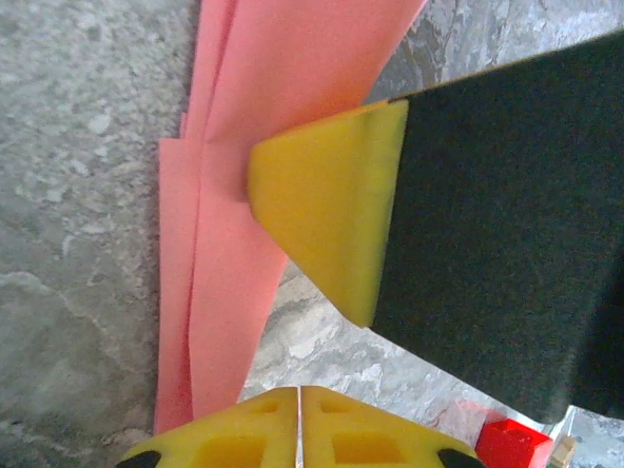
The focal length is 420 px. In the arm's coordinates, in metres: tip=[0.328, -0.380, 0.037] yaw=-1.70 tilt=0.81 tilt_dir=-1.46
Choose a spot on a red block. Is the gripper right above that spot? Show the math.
Red block: pixel (512, 450)
Spot straight below the gripper: (249, 379)
Error right in the picture ≈ 0.194 m
Error up in the picture ≈ -0.133 m
Picture right, in the arm's axes = (cos(yaw), sin(yaw)) = (cos(-1.70), sin(-1.70)) = (-0.129, -0.992)
Picture up, in the arm's axes = (-sin(yaw), cos(yaw)) = (0.992, -0.129)
Move = error right × picture right + error up × picture up = 0.194 × (-0.129, -0.992) + (-0.133) × (0.992, -0.129) = (-0.157, -0.175) m
New position = tip + move = (0.328, -0.380) + (-0.157, -0.175) = (0.171, -0.555) m
Length of the move = √((-0.157)² + (-0.175)²) = 0.235 m
Lined up (within 0.02 m)? 0.235 ≥ 0.02, so no
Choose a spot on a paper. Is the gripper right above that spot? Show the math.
Paper: pixel (280, 63)
Spot straight below the gripper: (249, 379)
Error right in the picture ≈ 0.008 m
Error up in the picture ≈ 0.074 m
Picture right, in the arm's axes = (cos(yaw), sin(yaw)) = (cos(-1.70), sin(-1.70)) = (-0.129, -0.992)
Picture up, in the arm's axes = (-sin(yaw), cos(yaw)) = (0.992, -0.129)
Move = error right × picture right + error up × picture up = 0.008 × (-0.129, -0.992) + 0.074 × (0.992, -0.129) = (0.072, -0.017) m
New position = tip + move = (0.328, -0.380) + (0.072, -0.017) = (0.400, -0.397) m
Length of the move = √(0.072² + (-0.017)²) = 0.074 m
Lined up (within 0.02 m)? 0.074 ≥ 0.02, so no
